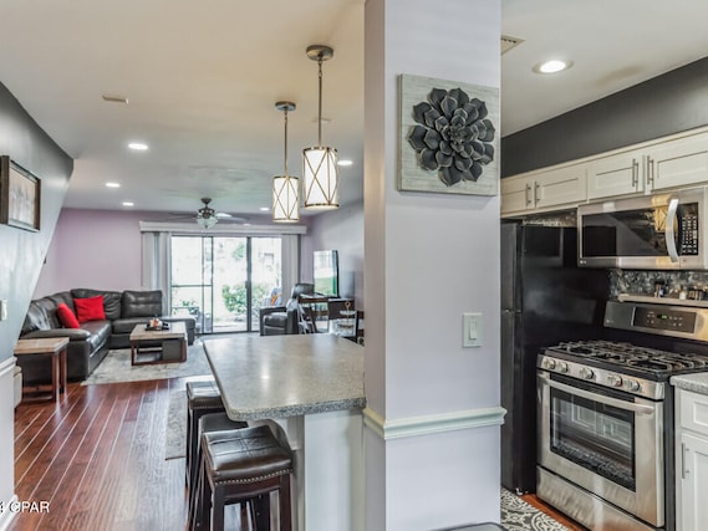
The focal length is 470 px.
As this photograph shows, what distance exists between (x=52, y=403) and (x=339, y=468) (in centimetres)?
429

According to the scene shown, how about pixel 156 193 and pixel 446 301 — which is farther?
pixel 156 193

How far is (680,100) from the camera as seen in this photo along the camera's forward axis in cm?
244

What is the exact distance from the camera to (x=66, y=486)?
9.90 ft

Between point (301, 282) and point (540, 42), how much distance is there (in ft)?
26.6

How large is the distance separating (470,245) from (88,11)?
70.3 inches

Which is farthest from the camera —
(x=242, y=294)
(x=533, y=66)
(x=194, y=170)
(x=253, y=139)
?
(x=242, y=294)

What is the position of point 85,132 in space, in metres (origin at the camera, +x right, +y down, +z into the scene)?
(-2.06, -1.02, 3.61)

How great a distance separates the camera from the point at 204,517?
213 cm

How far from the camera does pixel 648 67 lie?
244cm

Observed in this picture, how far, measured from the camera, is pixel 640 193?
2.64 meters

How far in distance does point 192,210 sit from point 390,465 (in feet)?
26.0

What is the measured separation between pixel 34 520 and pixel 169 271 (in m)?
6.95

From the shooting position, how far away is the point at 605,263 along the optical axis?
9.24ft

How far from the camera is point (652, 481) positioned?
2.18m

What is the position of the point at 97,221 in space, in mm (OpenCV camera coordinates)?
(-4824, -820, 8862)

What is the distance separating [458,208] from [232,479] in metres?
1.29

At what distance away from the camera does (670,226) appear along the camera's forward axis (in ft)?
7.81

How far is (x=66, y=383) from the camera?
5.51 metres

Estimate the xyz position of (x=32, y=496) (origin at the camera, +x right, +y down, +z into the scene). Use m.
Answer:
(-1.96, 1.42, 2.88)

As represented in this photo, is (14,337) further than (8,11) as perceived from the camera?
Yes

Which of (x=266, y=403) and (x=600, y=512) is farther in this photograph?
(x=600, y=512)

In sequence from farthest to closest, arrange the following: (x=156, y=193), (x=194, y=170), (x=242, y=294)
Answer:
(x=242, y=294) > (x=156, y=193) > (x=194, y=170)
